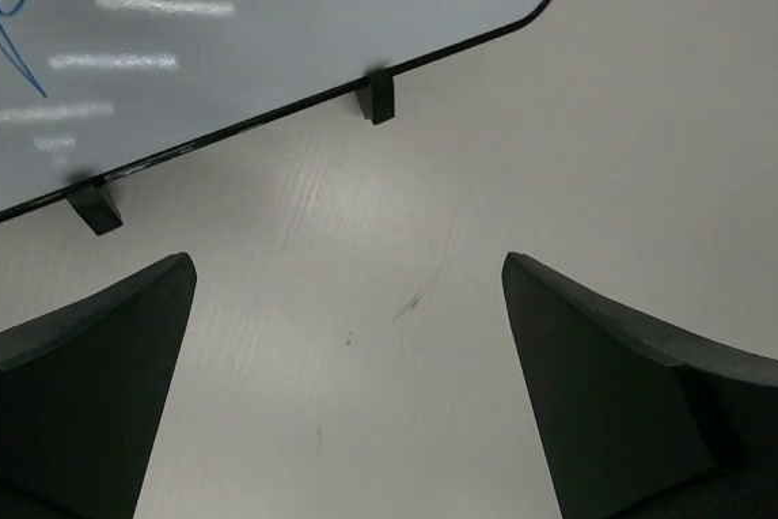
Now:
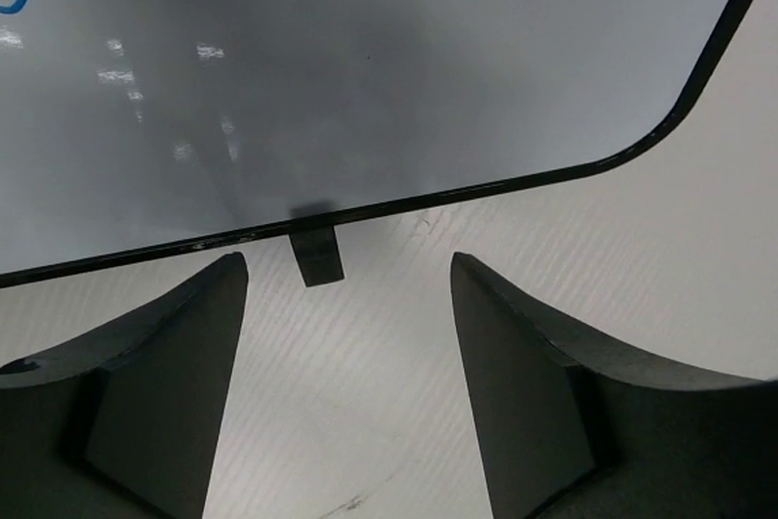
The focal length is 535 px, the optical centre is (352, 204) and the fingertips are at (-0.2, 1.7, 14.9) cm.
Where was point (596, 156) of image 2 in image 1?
[517, 17]
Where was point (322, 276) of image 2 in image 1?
[382, 116]
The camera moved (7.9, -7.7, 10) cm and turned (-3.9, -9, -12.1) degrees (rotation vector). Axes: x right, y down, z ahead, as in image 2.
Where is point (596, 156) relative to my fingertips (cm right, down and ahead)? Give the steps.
In image 1: (517, 17)
Lens distortion: small
With the camera's turn undone = (517, 17) rotated by (3.9, 9, 12.1) degrees = (664, 13)
Parallax in y = 13 - 156 = -143 px
Pixels from centre = 13 - 204 = -191 px
Depth = (focal length × move down - pixels from centre × move ahead) / parallax = (535 × (-7.7) - (-191) × 10) / (-143) = (-4119.5 - (-1910)) / (-143) = -2209.5 / (-143) = 15.5 cm
Right of the camera = (x - centre x) × depth / focal length = (596 - 352) × 15.5 / 535 = 7.1 cm
Down from the camera = (y - centre y) × depth / focal length = (156 - 204) × 15.5 / 535 = -1.4 cm
Offset = (right, down, depth) - fingertips = (7.1, -1.4, 15.5) - (-0.2, 1.7, 14.9) = (7.3, -3.1, 0.6) cm
Would the fingertips close on that exact spot? no
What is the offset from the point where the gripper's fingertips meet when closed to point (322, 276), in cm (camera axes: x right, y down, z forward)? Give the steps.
In image 1: (382, 116)
Lens distortion: small
With the camera's turn undone = (382, 116) rotated by (3.9, 9, 12.1) degrees = (491, 93)
Parallax in y = 93 - 276 = -183 px
Pixels from centre = 93 - 204 = -111 px
Depth = (focal length × move down - pixels from centre × move ahead) / parallax = (535 × (-7.7) - (-111) × 10) / (-183) = (-4119.5 - (-1110)) / (-183) = -3009.5 / (-183) = 16.4 cm
Right of the camera = (x - centre x) × depth / focal length = (322 - 352) × 16.4 / 535 = -0.9 cm
Down from the camera = (y - centre y) × depth / focal length = (276 - 204) × 16.4 / 535 = 2.2 cm
Offset = (right, down, depth) - fingertips = (-0.9, 2.2, 16.4) - (-0.2, 1.7, 14.9) = (-0.7, 0.5, 1.5) cm
Would the fingertips close on that exact spot? maybe
